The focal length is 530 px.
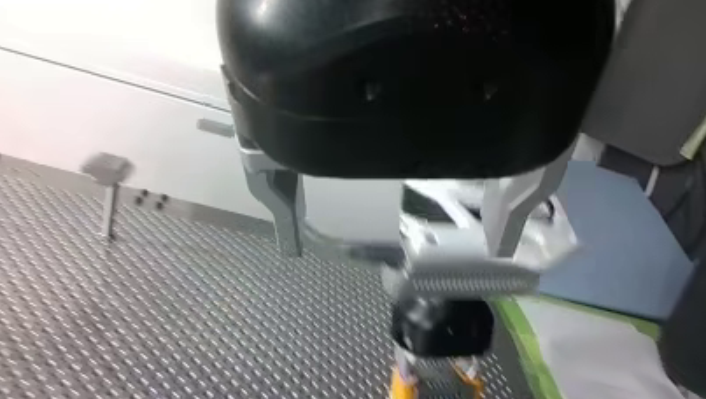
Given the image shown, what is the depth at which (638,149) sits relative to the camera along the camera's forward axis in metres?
1.275

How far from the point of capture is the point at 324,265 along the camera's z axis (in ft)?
2.540

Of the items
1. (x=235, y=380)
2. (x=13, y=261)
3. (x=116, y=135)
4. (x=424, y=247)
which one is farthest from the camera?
(x=116, y=135)

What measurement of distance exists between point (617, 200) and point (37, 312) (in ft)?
3.921

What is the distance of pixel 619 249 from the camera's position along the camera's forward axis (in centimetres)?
109.4

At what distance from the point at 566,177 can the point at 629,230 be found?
192 millimetres

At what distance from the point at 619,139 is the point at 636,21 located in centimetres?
26.8

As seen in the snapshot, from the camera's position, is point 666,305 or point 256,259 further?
point 666,305

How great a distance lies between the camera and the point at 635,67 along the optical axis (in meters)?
1.223

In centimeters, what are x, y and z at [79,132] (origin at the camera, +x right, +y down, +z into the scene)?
(-60.8, -14.9, 119.9)

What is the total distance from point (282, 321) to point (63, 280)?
0.241 m

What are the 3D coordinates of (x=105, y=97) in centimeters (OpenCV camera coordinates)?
(-53.8, -22.3, 117.7)

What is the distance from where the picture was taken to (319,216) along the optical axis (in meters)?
1.268

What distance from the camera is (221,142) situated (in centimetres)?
124.7

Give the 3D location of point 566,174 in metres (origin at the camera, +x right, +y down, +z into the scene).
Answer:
(0.519, -0.061, 1.297)

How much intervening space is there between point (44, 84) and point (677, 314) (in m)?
1.284

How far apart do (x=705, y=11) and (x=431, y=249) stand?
3.952 feet

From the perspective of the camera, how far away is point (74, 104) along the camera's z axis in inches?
46.28

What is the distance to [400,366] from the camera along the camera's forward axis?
37.9 centimetres

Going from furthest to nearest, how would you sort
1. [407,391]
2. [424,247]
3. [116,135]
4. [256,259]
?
[116,135], [256,259], [407,391], [424,247]

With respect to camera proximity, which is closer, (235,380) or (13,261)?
(235,380)

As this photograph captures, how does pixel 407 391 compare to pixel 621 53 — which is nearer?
pixel 407 391

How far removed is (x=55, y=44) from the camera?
3.691ft
